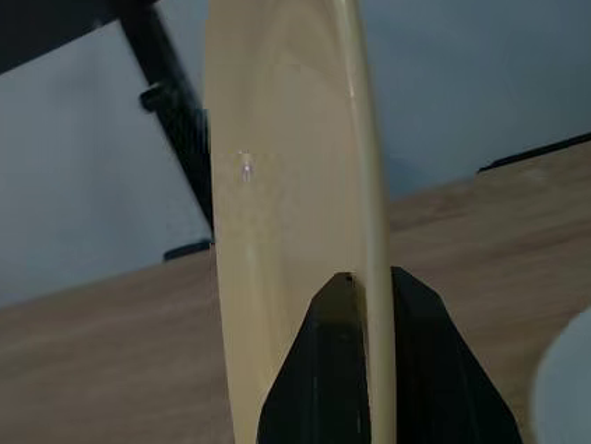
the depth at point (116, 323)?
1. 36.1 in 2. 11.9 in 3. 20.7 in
3. 20.7 in
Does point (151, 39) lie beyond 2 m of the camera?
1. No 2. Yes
1. No
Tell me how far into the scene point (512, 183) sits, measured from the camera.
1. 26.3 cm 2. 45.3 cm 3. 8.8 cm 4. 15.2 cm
2. 45.3 cm
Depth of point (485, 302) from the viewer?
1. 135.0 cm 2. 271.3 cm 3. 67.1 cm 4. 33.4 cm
4. 33.4 cm
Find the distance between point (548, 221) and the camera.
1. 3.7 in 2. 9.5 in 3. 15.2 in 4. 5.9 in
3. 15.2 in
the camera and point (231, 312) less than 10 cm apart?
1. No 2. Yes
1. No
